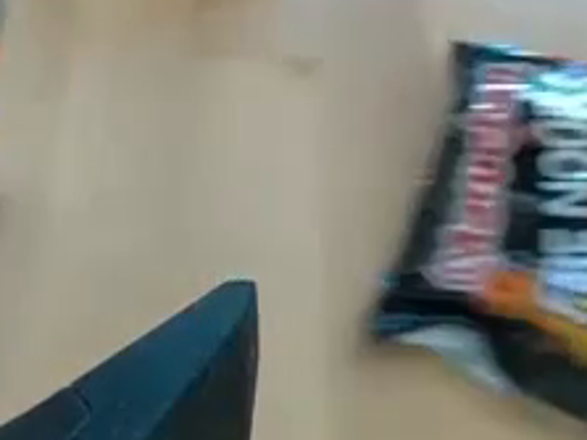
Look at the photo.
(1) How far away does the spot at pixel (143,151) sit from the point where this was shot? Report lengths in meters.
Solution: The depth is 0.313 m.
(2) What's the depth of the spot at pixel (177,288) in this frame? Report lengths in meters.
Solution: It's 0.281 m away.
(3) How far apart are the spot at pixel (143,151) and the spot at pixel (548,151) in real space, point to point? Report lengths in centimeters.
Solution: I get 14.3 cm.
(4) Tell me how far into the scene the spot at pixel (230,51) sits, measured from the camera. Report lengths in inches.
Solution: It's roughly 13.4 in from the lens.
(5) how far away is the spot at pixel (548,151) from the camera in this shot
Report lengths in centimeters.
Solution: I'd say 27.0 cm.
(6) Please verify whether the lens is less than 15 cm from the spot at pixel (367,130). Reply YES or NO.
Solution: NO
